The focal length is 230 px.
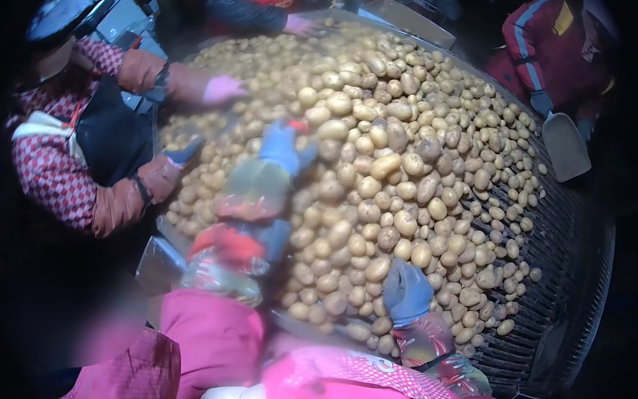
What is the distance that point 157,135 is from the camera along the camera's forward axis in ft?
1.92

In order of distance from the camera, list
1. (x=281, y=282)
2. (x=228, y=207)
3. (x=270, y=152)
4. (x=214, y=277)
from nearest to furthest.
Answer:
(x=214, y=277) → (x=228, y=207) → (x=270, y=152) → (x=281, y=282)

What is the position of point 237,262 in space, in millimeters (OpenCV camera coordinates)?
(-111, 86, 285)

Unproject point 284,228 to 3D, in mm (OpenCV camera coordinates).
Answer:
(-55, 47, 355)

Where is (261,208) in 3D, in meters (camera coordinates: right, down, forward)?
(-0.085, 0.014, 0.325)

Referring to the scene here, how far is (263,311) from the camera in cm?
45.5

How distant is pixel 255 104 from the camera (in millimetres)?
545

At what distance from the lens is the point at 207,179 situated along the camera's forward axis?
52.1cm

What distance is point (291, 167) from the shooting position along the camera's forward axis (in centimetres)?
37.7

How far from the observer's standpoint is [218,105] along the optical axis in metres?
0.59

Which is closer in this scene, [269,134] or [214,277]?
[214,277]

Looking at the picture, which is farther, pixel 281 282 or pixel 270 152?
pixel 281 282

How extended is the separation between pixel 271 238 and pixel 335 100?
1.000ft

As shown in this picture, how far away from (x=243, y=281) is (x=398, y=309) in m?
0.28

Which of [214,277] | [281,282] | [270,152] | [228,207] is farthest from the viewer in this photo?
[281,282]

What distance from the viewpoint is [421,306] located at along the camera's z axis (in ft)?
1.19

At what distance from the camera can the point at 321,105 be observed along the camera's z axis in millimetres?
456

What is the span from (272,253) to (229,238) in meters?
0.07

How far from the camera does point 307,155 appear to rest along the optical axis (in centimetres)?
40.3

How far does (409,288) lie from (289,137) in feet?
1.14

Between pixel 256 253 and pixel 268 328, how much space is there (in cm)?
25.6

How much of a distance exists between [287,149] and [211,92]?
1.333 feet

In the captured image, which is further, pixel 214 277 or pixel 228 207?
pixel 228 207
